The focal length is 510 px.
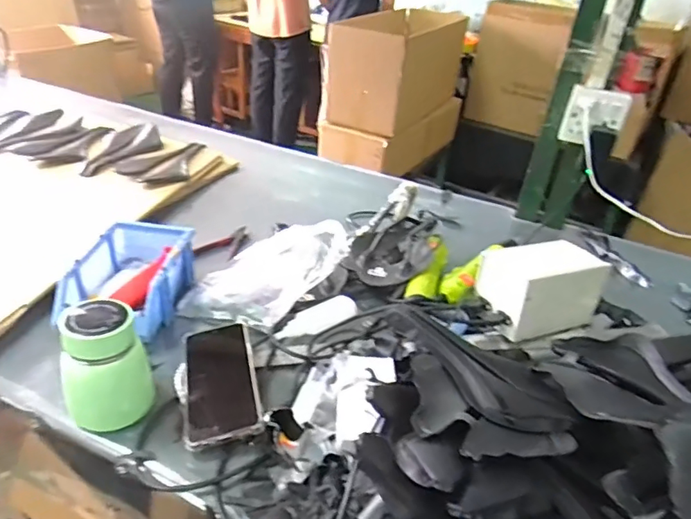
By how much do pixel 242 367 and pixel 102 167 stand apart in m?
0.600

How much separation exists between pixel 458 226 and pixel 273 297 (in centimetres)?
46.9

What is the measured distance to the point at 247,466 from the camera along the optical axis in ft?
1.683

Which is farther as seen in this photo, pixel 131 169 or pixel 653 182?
pixel 653 182

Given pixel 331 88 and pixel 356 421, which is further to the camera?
pixel 331 88

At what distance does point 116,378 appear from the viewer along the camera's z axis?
0.509 metres

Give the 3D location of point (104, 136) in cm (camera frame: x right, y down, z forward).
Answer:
(-52.1, -26.6, 111.2)

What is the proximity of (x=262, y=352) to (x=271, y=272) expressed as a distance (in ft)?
0.359

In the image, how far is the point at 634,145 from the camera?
2418 millimetres

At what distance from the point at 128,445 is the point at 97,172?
1.980ft

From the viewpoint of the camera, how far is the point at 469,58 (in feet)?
8.289

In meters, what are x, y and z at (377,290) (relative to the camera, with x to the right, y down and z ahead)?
(0.048, 0.047, 0.779)

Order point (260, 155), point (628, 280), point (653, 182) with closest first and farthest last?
point (628, 280) < point (260, 155) < point (653, 182)

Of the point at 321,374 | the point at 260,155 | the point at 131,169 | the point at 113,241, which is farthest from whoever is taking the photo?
the point at 260,155

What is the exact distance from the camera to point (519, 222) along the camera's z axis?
0.975 meters

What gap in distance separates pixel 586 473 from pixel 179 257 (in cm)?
54.2

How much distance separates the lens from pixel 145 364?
20.88 inches

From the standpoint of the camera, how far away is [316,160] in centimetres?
111.6

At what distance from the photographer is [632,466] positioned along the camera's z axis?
473mm

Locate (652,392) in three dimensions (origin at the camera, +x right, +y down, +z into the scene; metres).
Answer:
(0.326, 0.141, 0.545)

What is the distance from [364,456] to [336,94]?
1689 mm

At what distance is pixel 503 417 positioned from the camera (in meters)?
0.507

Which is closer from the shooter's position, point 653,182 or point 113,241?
point 113,241
